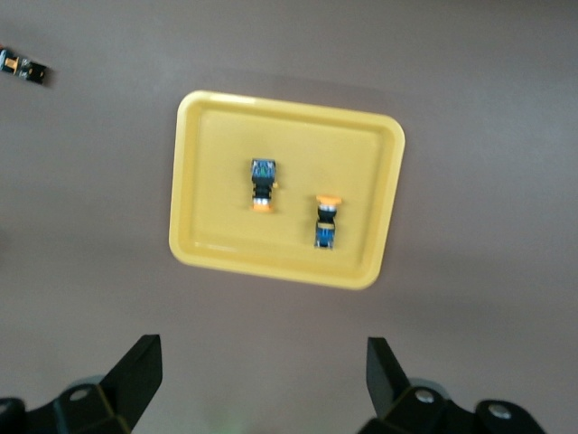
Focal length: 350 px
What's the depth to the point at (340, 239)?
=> approximately 563 mm
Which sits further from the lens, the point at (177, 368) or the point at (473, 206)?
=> the point at (177, 368)
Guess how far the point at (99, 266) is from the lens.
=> approximately 596 mm
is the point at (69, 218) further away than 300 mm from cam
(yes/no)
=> yes
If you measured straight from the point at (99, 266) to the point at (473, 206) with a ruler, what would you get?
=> approximately 623 mm
